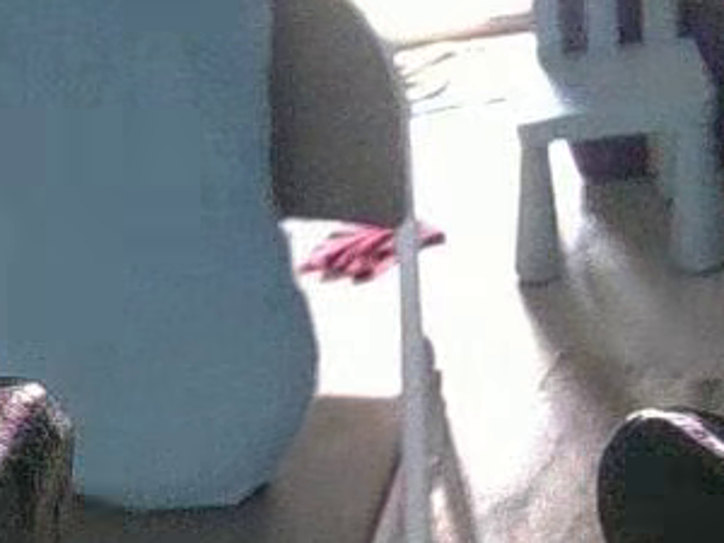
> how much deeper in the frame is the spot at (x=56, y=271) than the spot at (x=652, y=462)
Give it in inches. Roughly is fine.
21 inches
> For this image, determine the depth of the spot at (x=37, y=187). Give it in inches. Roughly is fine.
25 inches
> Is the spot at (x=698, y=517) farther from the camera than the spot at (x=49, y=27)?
No
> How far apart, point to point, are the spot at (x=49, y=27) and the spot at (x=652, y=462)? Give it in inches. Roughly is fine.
23 inches
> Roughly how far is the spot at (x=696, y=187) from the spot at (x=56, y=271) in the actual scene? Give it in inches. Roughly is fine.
40 inches
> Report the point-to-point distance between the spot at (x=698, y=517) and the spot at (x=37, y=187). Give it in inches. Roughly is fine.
23 inches
